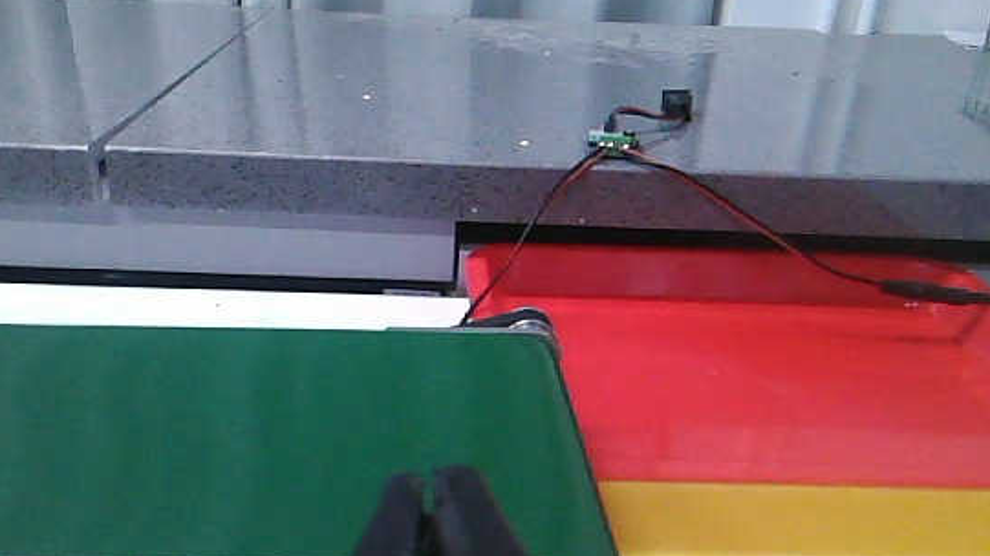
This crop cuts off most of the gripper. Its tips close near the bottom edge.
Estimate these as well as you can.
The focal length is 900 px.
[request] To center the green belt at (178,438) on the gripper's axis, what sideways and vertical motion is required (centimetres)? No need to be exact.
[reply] 10 cm to the left; 9 cm down
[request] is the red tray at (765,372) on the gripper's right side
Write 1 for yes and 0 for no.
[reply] 1
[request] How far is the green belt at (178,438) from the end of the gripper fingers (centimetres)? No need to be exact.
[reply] 23 cm
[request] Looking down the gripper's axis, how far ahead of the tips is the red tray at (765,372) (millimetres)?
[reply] 372 mm
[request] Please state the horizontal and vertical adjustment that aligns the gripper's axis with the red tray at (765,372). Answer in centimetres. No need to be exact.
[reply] 19 cm to the right; 15 cm down
